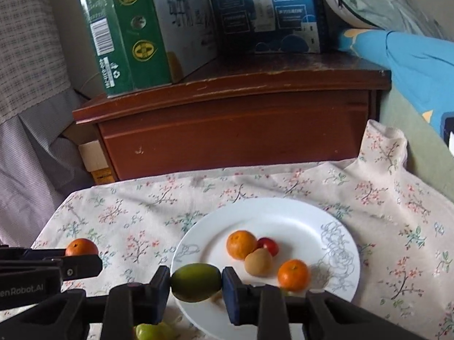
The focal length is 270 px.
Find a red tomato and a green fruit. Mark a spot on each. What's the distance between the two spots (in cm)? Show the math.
Red tomato: at (264, 242), depth ≈ 28.5 cm
Green fruit: at (195, 281), depth ≈ 13.4 cm
Offset across the image ≈ 7.5 cm
Depth offset = 28.5 - 13.4 = 15.1 cm
Straight-line distance = sqrt(offset across the image^2 + depth offset^2) = sqrt(7.5^2 + 15.1^2) = 16.9 cm
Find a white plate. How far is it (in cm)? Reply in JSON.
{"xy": [308, 234], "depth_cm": 30.0}
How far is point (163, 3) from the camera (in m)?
0.298
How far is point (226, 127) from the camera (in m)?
0.385
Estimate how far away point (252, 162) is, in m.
0.419
